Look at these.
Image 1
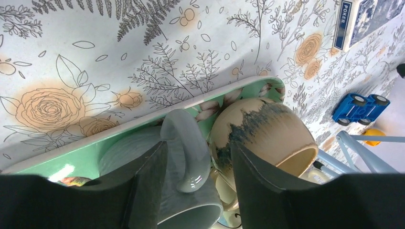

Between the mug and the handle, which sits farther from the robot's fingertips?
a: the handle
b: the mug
b: the mug
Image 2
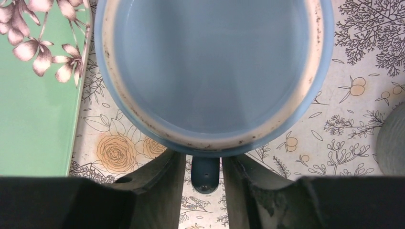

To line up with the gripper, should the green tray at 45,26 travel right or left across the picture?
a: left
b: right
b: right
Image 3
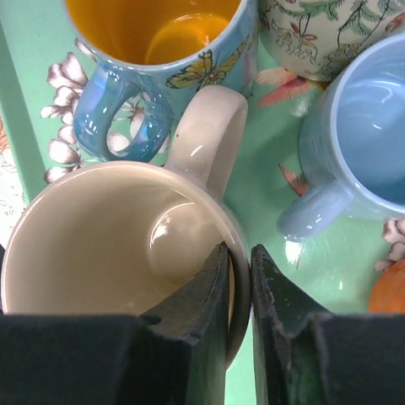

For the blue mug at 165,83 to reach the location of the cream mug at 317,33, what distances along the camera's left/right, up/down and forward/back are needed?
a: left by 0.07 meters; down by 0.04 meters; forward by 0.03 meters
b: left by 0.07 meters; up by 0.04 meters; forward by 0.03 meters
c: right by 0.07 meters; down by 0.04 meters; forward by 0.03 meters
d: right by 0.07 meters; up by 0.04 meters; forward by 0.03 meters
d: right by 0.07 meters; up by 0.04 meters; forward by 0.03 meters
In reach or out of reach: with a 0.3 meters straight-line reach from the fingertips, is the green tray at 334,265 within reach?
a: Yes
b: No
a: Yes
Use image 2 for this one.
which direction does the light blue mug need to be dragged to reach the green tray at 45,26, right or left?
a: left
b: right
a: left
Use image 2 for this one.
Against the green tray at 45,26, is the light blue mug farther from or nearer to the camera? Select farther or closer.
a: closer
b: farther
a: closer
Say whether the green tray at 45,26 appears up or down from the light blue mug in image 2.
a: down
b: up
b: up
